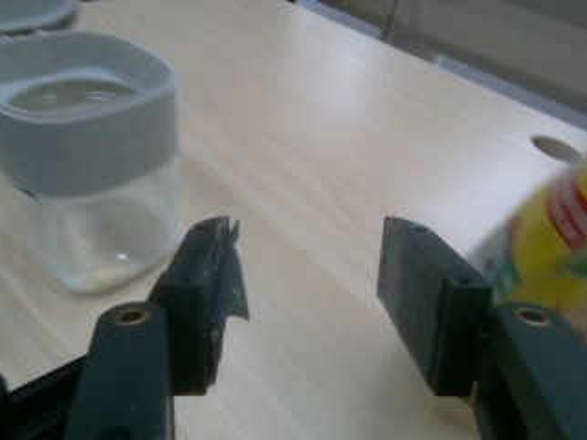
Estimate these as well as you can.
Q1. how far the spot at (202, 415) from the spot at (250, 48)
(A) 42 centimeters (B) 19 centimeters
A1. A

Q2. Which is nearer in depth, the spot at (318, 206) or the spot at (299, 338)?
(A) the spot at (318, 206) (B) the spot at (299, 338)
A2. B

Q3. Who's farther from the camera here, the spot at (180, 213) or the spot at (202, 415)?
(A) the spot at (180, 213) (B) the spot at (202, 415)
A3. A

Q4. How far apart are the spot at (299, 338) and the spot at (283, 151) in real space, point to point?
(A) 17 centimeters (B) 10 centimeters
A4. A

Q5. Range to the spot at (283, 151)?
(A) 54 centimeters (B) 20 centimeters (C) 12 centimeters (D) 33 centimeters
A5. D

Q6. Does the spot at (250, 48) lie beyond 100 centimeters of the camera?
(A) No (B) Yes
A6. A

Q7. Checking: how far is the spot at (224, 352) from my camera right now?
(A) 30 centimeters (B) 19 centimeters
A7. B

